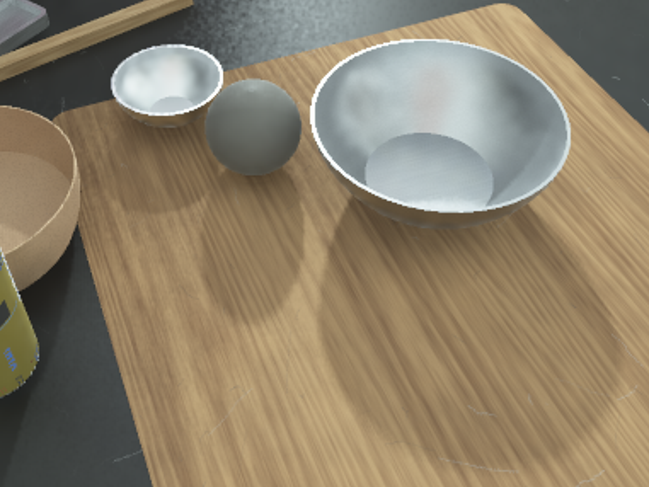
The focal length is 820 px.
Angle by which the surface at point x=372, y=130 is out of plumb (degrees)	44
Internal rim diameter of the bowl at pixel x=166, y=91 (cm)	7.8
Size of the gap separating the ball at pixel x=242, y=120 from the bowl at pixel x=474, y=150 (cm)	1.3
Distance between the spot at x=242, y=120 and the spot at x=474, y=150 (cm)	17.5
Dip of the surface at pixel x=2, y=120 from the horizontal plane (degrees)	86
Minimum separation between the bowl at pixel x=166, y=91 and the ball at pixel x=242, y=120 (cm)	1.0
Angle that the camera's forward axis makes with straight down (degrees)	39
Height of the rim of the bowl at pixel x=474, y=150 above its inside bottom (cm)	5.6
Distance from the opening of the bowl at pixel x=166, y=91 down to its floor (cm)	3.1
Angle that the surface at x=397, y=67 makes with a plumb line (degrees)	27
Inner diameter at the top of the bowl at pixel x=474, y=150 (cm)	16.3
